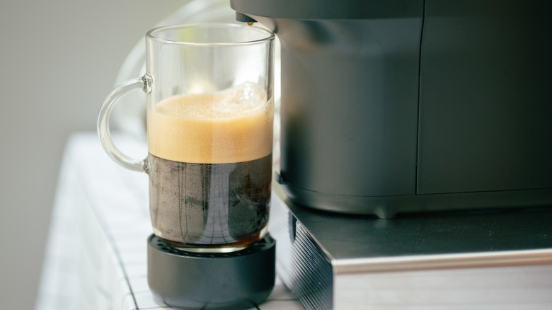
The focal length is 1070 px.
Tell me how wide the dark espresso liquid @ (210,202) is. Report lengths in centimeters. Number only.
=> 7.2
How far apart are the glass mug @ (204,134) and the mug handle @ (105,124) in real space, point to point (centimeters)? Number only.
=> 7.6
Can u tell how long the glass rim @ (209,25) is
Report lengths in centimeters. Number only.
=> 8.1
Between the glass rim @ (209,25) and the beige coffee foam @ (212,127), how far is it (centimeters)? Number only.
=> 9.8
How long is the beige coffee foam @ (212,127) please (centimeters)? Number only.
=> 7.5
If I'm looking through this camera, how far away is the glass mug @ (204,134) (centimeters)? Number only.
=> 64.3
